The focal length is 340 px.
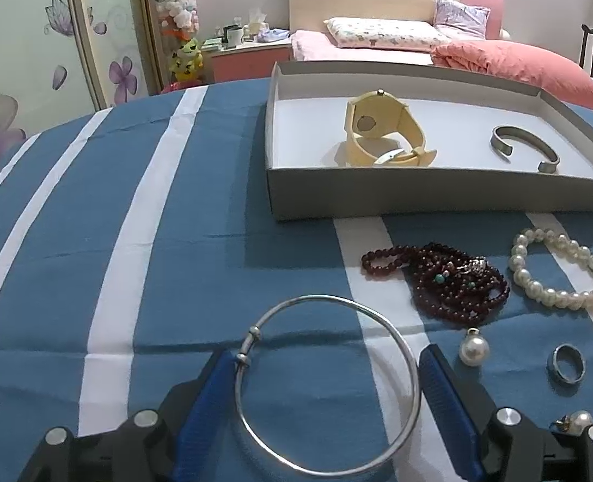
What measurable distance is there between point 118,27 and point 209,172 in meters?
1.738

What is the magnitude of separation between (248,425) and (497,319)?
121mm

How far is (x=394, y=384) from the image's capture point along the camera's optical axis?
119mm

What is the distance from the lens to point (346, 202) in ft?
0.580

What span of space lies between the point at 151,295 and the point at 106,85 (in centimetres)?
155.7

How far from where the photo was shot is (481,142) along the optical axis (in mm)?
250

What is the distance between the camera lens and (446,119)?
0.916 feet

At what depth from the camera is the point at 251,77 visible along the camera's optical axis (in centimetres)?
175.3

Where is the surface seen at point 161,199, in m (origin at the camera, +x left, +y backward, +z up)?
(0.090, -0.211, 0.029)

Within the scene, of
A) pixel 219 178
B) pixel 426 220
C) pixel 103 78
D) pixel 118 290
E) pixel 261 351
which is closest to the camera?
pixel 261 351

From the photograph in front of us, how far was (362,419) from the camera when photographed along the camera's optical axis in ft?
0.362

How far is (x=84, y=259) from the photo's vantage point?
0.178 m

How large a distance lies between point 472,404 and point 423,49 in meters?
1.917

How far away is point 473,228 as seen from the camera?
0.177 m

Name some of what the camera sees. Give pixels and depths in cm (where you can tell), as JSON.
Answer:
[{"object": "dull metal cuff", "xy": [526, 148], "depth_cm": 24.7}, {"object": "cream plastic watch", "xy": [384, 134], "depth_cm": 24.3}, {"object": "thin silver wire bangle", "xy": [330, 385]}]

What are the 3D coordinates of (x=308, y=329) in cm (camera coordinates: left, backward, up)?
(-0.5, -13.9, -3.8)

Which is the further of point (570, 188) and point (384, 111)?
point (384, 111)

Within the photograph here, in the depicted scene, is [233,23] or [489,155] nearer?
[489,155]
